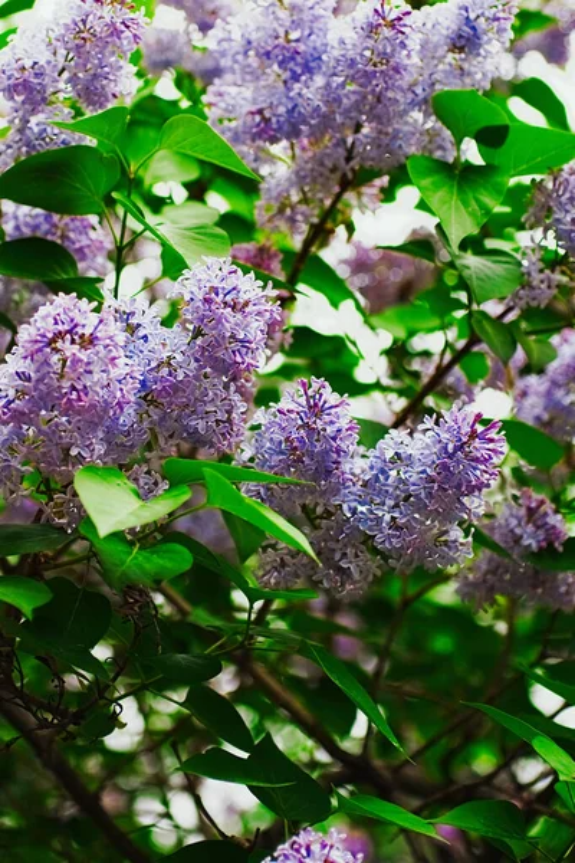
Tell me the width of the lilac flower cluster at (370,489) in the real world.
15.0 centimeters.
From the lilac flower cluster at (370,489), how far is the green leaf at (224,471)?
17.6 centimeters.
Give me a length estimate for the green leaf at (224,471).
8.2 centimeters.
